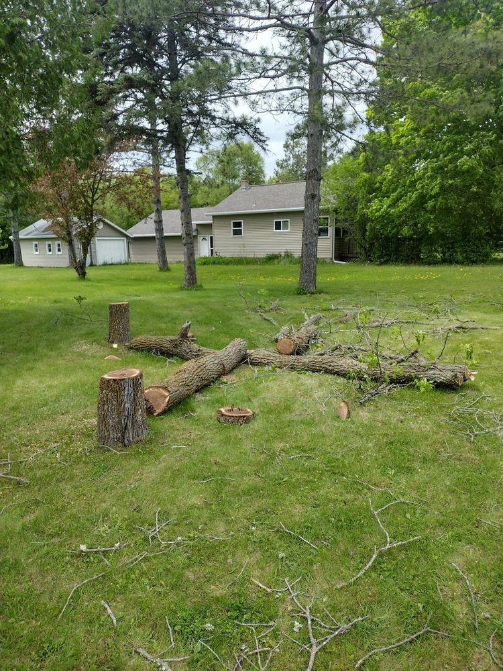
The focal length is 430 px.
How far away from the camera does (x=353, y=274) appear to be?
18969 mm

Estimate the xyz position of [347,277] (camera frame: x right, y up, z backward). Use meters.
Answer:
(3.96, 2.39, -17.80)

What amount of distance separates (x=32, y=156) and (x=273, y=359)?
572 centimetres

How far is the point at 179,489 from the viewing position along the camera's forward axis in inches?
129

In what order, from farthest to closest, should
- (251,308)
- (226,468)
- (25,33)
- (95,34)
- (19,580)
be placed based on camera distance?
(251,308)
(95,34)
(25,33)
(226,468)
(19,580)

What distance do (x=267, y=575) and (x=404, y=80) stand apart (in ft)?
40.5

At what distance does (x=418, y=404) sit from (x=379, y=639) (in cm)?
304

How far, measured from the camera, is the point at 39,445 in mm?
3945

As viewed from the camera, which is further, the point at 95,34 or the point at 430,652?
the point at 95,34

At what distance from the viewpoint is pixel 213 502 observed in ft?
10.2

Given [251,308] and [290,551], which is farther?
[251,308]

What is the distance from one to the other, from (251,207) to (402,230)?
952 cm

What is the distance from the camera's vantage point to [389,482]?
334cm

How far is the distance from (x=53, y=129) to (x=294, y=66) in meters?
6.01

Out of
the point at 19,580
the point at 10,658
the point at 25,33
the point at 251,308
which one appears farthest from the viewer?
the point at 251,308

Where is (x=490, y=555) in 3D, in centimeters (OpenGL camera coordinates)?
(143, -131, -258)

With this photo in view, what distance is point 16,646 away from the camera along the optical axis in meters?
2.05

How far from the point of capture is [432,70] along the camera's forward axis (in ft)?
32.9

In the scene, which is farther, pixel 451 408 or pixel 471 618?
pixel 451 408

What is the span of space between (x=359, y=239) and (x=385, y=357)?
22330 millimetres

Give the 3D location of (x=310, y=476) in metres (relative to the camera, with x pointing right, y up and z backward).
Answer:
(0.47, -1.12, -3.43)

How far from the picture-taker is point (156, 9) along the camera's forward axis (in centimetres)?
952

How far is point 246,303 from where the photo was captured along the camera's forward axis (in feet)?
35.5
